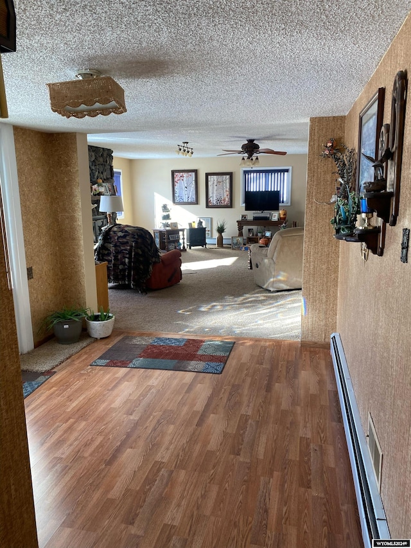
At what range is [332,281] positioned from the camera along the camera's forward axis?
3963 mm

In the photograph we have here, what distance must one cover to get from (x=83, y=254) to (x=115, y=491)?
286 centimetres

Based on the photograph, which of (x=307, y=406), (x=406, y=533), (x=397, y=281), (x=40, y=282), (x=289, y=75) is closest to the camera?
(x=406, y=533)

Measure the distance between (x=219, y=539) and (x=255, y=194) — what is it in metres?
8.91

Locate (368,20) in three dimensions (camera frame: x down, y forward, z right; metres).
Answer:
(-0.97, 1.60, 0.62)

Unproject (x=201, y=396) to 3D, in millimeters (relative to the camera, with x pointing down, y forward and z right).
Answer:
(937, 3219, -32)

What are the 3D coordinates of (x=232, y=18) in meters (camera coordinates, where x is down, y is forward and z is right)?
(-0.96, 1.57, 0.10)

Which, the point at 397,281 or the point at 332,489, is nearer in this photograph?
the point at 397,281

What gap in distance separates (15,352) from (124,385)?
2.45m

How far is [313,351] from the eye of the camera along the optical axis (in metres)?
4.07

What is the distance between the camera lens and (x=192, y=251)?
33.3 ft

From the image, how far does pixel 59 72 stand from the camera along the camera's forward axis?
2262mm

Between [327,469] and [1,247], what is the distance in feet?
6.97

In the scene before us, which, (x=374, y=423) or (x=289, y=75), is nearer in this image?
(x=374, y=423)

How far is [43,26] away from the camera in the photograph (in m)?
1.62

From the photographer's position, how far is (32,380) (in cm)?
353

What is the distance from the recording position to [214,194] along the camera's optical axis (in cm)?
1062

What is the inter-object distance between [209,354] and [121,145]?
14.8ft

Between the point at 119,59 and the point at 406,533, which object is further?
the point at 119,59

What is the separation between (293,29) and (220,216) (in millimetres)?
9039

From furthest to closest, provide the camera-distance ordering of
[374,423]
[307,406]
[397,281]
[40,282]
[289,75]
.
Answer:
[40,282], [307,406], [289,75], [374,423], [397,281]

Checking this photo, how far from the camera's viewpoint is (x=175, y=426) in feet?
9.21

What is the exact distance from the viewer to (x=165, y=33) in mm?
1715
